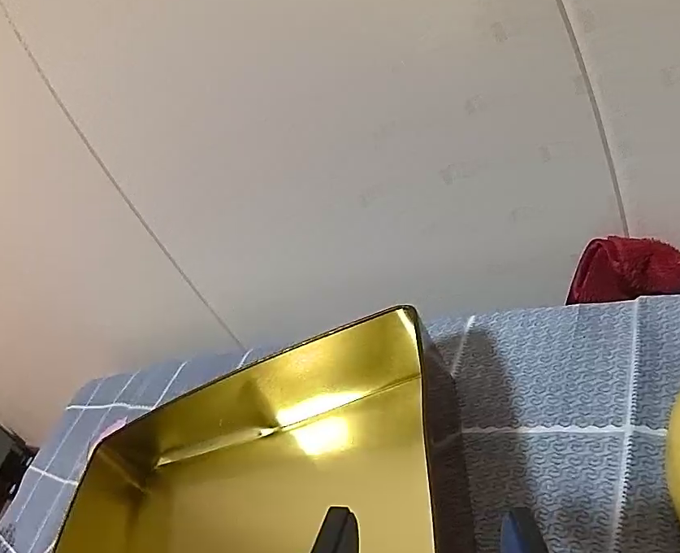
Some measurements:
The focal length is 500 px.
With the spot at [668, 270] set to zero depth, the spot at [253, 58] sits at 0.06 m.
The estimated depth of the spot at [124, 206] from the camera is 0.45 m.
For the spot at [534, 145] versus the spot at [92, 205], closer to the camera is the spot at [534, 145].
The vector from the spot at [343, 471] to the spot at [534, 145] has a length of 0.21 m.
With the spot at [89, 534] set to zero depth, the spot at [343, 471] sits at -0.04 m.
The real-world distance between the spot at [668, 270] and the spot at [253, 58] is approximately 0.28 m.
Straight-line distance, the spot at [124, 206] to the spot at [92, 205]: 0.05 m.
